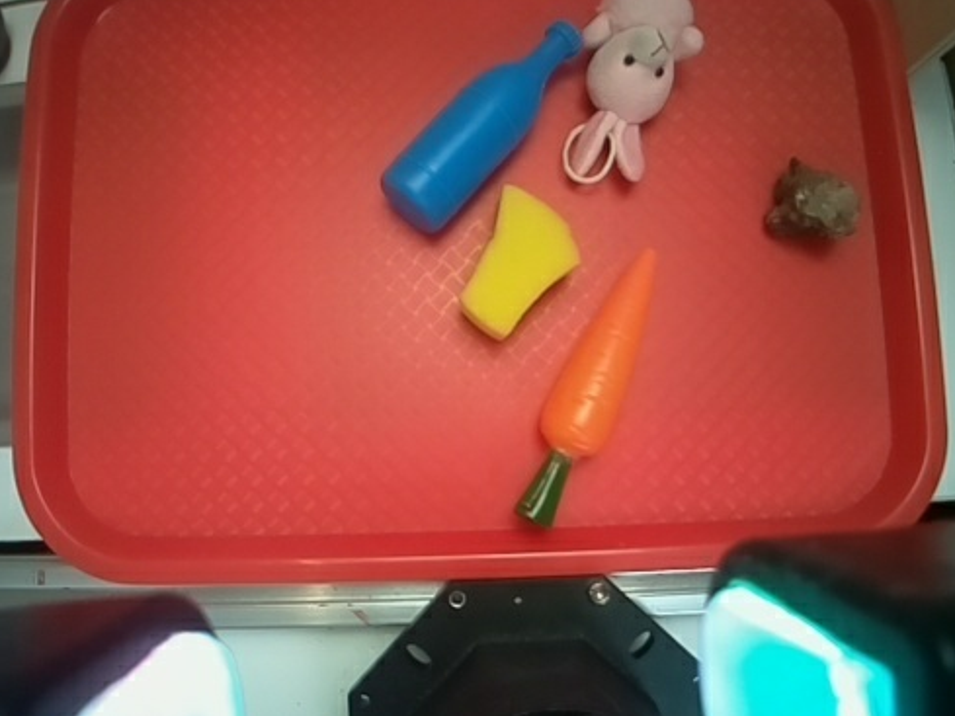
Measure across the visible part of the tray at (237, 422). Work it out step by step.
Actual size ≈ 40.8 cm
Edges: (18, 257), (928, 257)
Apparent size = 928 − 18 = 910 px
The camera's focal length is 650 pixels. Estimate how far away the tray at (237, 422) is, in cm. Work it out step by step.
Depth = focal length × actual size ÷ apparent size = 650 × 40.8 ÷ 910 = 29.1 cm
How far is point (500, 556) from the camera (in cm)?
26.8
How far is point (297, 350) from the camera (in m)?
0.286
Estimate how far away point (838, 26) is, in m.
0.298
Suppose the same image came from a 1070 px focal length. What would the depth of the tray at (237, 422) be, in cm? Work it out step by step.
Depth = focal length × actual size ÷ apparent size = 1070 × 40.8 ÷ 910 = 48.0 cm
